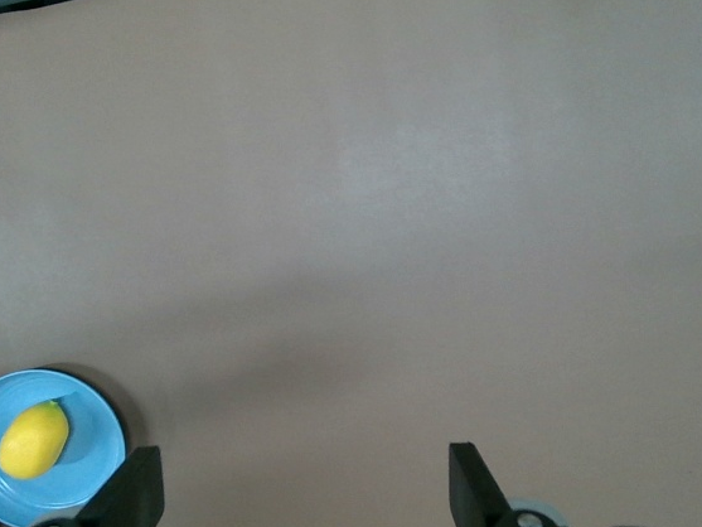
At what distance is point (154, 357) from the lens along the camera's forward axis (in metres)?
0.57

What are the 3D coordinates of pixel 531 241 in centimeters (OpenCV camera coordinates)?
(20.8, -2.5, 56.7)

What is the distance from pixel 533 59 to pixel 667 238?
0.26 metres

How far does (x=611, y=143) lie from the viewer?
1.836ft

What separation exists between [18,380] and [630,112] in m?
0.77

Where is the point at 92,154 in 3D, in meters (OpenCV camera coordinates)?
(-0.297, -0.125, 0.553)

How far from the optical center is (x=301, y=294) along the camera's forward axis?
0.57 m

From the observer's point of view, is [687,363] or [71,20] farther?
[687,363]

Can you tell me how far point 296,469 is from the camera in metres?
0.58

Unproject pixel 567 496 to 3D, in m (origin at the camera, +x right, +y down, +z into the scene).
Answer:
(0.265, 0.285, 0.592)

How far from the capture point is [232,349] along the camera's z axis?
573mm

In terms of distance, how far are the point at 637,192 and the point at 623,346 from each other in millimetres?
180

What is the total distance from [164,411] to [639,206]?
1.995 feet

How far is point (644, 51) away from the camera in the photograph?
0.55 metres

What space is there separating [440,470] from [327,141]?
414 mm

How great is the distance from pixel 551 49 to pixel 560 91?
0.153 feet

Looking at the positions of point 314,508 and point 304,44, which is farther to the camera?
point 314,508

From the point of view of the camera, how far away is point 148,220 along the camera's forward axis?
559 millimetres

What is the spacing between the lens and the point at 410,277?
1.866 ft

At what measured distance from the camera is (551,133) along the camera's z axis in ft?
1.83
